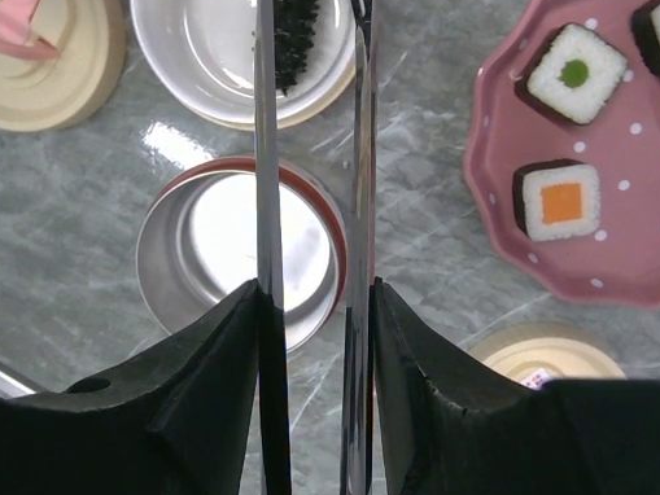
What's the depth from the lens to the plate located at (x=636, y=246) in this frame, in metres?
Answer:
Roughly 0.303 m from the viewpoint.
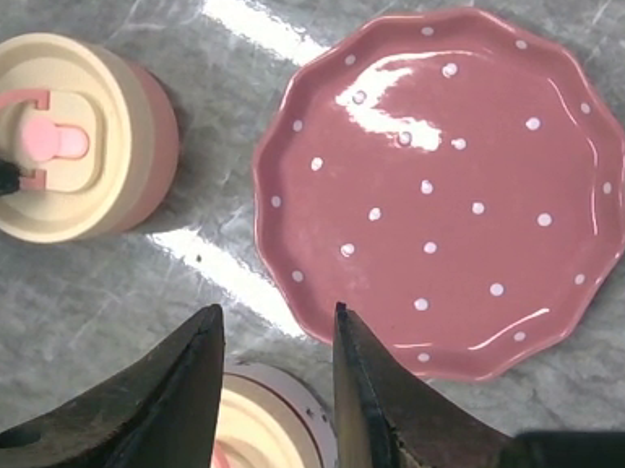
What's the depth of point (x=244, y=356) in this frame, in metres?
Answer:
Roughly 0.396 m from the viewpoint.
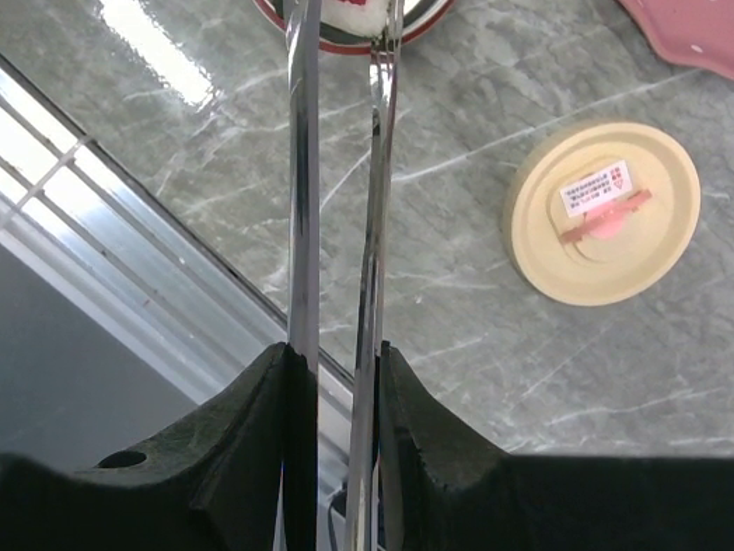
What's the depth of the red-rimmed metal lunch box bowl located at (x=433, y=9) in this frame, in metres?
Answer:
Roughly 0.262 m from the viewpoint.
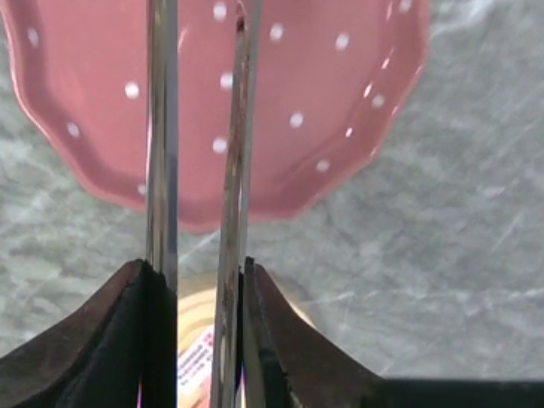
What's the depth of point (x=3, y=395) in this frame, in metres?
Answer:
Roughly 0.066 m from the viewpoint.
